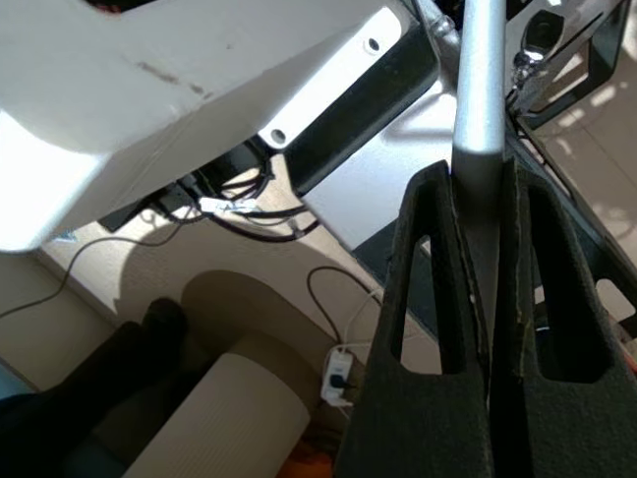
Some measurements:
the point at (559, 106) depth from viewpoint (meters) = 0.76
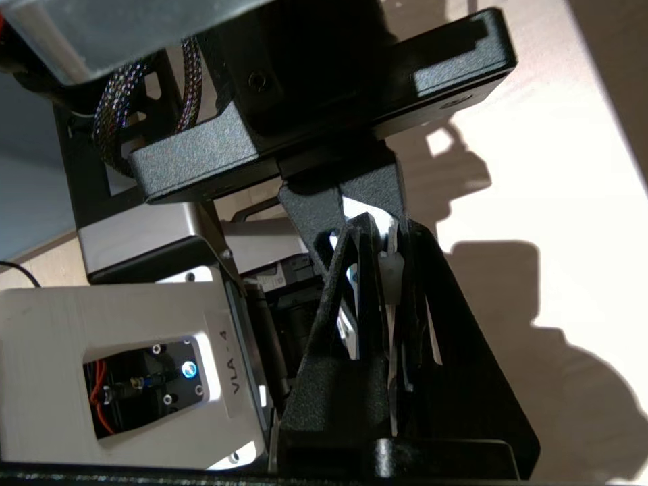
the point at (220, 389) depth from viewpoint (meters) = 0.39
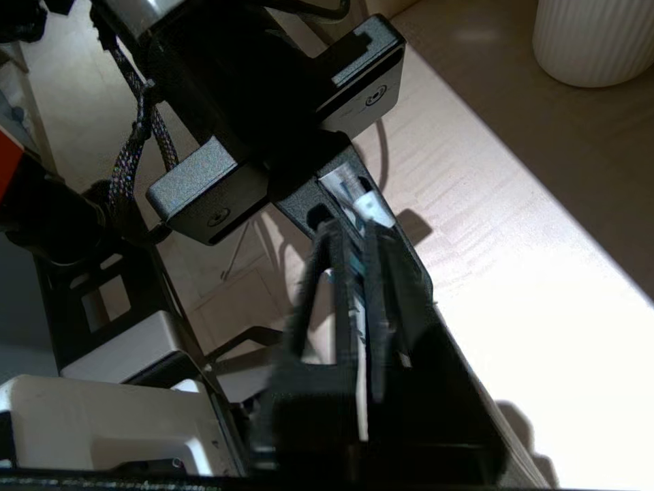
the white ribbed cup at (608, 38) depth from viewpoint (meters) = 0.29
